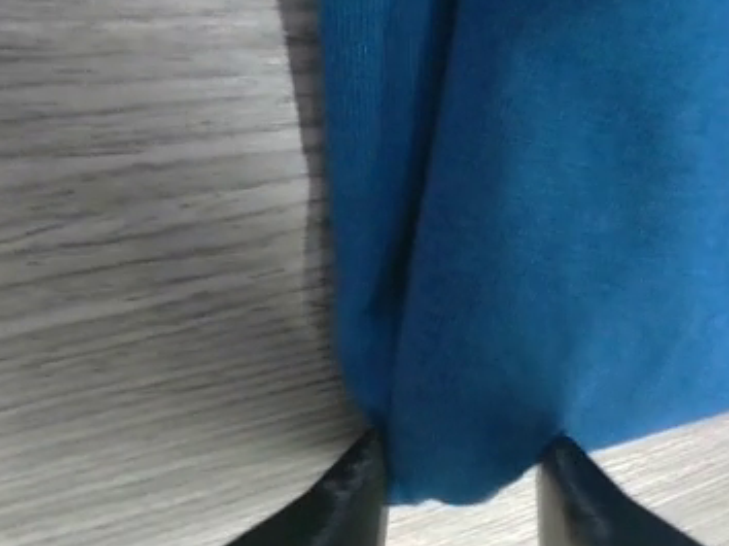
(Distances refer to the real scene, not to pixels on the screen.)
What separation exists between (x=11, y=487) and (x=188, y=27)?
0.070 metres

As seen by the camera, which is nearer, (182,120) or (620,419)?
(182,120)

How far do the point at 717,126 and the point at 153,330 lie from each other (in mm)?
98

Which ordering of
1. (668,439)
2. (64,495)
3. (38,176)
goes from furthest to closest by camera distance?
(668,439) → (64,495) → (38,176)

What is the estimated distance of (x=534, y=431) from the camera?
144 millimetres

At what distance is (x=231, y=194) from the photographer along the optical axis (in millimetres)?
118

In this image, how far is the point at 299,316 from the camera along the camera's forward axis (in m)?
0.131

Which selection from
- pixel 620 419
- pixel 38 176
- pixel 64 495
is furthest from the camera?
pixel 620 419

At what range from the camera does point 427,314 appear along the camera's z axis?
12.9 centimetres

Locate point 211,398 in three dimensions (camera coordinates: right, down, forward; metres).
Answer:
(-0.024, 0.020, 0.131)

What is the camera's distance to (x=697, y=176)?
13.5 centimetres

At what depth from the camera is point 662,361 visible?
0.154m

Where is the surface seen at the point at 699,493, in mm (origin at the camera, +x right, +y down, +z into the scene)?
(93, 61, 211)

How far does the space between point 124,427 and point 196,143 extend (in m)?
0.045

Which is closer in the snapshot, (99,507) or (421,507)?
(99,507)

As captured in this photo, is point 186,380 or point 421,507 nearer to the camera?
point 186,380

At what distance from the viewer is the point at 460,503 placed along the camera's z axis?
0.495 feet

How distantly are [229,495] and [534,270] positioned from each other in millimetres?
64

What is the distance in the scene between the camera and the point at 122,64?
0.346 ft

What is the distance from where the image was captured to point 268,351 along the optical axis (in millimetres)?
131

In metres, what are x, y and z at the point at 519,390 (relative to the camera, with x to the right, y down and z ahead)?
(0.027, 0.020, 0.138)

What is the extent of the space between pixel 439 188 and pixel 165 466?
62mm

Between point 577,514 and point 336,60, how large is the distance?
0.067 m
